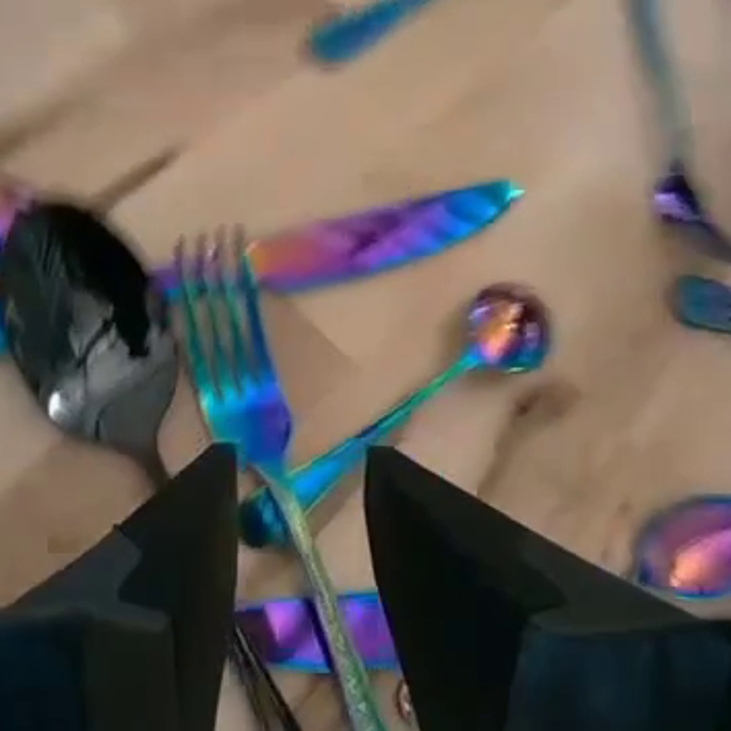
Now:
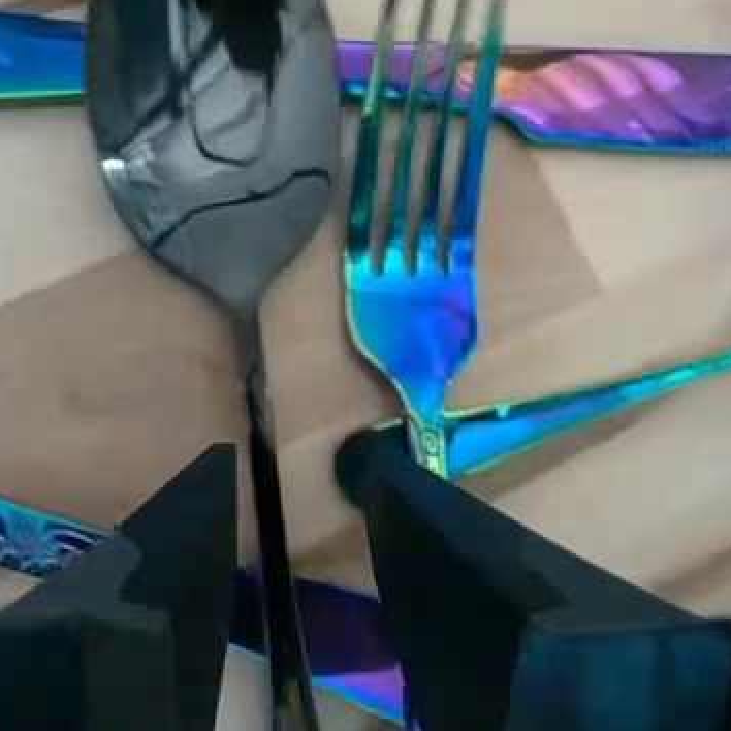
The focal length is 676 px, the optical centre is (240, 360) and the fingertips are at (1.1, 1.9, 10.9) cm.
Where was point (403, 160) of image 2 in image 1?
[214, 327]
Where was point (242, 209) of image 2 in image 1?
[128, 391]
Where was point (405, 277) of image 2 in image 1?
[238, 399]
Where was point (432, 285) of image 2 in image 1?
[256, 398]
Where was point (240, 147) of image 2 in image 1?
[124, 364]
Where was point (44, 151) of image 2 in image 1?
out of view
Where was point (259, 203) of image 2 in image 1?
[140, 388]
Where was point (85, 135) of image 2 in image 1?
[9, 382]
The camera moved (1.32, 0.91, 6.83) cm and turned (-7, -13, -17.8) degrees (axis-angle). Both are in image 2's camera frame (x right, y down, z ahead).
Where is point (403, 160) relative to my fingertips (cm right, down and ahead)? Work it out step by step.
In image 1: (214, 327)
Lens distortion: small
With the camera's turn undone = (214, 327) rotated by (7, 13, 17.8) degrees = (392, 261)
Parallax in y = 261 - 160 = 101 px
Pixels from centre = 261 - 360 = -99 px
Depth = (focal length × move down - pixels from centre × move ahead) / parallax = (676 × 0.91 - (-99) × 6.83) / 101 = (615.16 - (-676.17)) / 101 = 1291.33 / 101 = 12.8 cm
Right of the camera = (x - centre x) × depth / focal length = (403 - 240) × 12.8 / 676 = 3.1 cm
Down from the camera = (y - centre y) × depth / focal length = (160 - 360) × 12.8 / 676 = -3.8 cm
Offset = (right, down, depth) - fingertips = (3.1, -3.8, 12.8) - (1.1, 1.9, 10.9) = (2.0, -5.7, 1.9) cm
Would the fingertips close on that exact spot? no
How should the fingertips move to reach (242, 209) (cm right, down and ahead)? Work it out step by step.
In image 1: (128, 391)
Lens distortion: small
With the camera's turn undone = (128, 391) rotated by (7, 13, 17.8) degrees = (289, 298)
Parallax in y = 298 - 209 = 89 px
Pixels from centre = 298 - 360 = -62 px
Depth = (focal length × move down - pixels from centre × move ahead) / parallax = (676 × 0.91 - (-62) × 6.83) / 89 = (615.16 - (-423.46)) / 89 = 1038.62 / 89 = 11.7 cm
Right of the camera = (x - centre x) × depth / focal length = (242 - 240) × 11.7 / 676 = 0.0 cm
Down from the camera = (y - centre y) × depth / focal length = (209 - 360) × 11.7 / 676 = -2.6 cm
Offset = (right, down, depth) - fingertips = (0.0, -2.6, 11.7) - (1.1, 1.9, 10.9) = (-1.1, -4.5, 0.8) cm
Would the fingertips close on that exact spot? no
